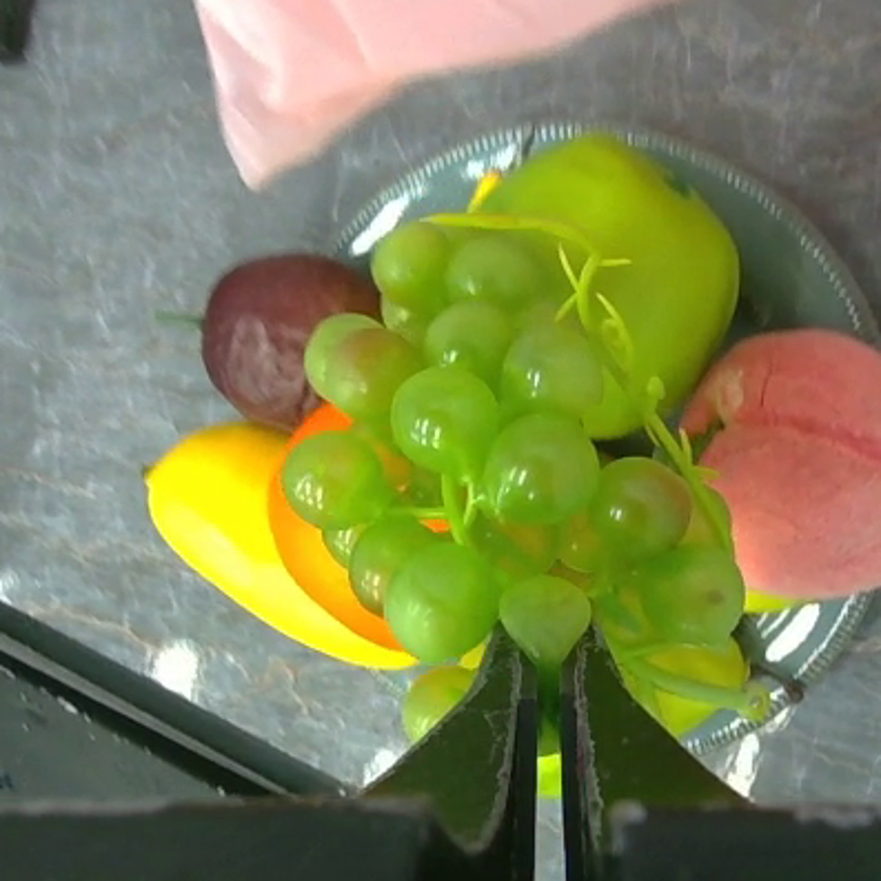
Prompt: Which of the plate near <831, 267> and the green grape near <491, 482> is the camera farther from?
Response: The plate

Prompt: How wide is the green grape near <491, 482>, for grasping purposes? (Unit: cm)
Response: 1.9 centimetres

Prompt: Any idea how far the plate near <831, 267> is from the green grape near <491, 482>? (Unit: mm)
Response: 163 millimetres

